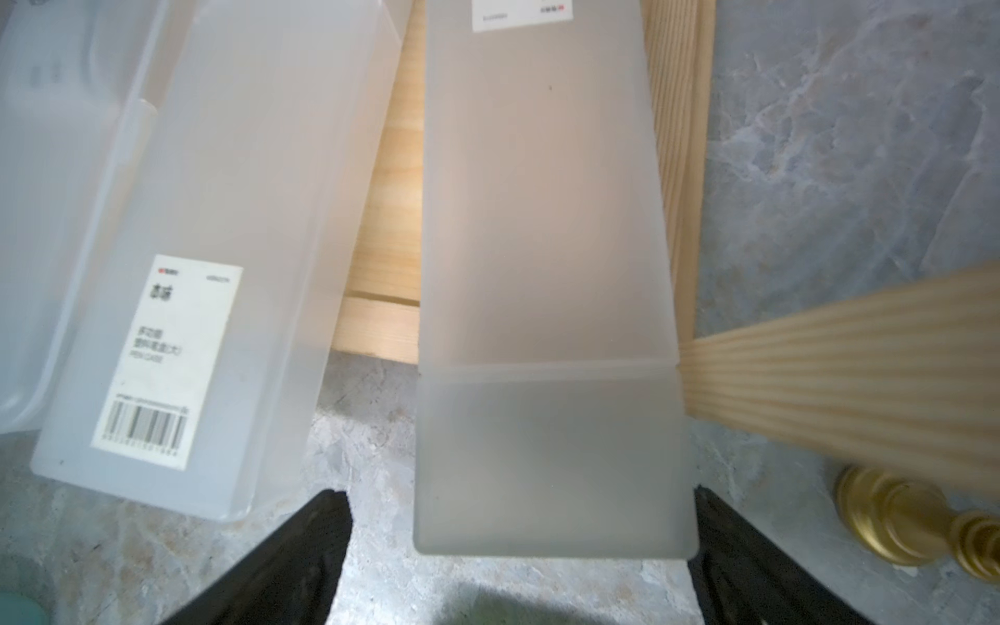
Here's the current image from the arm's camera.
Right now, the shelved frosted case at (567,194) is 8.7 cm from the gripper tips.
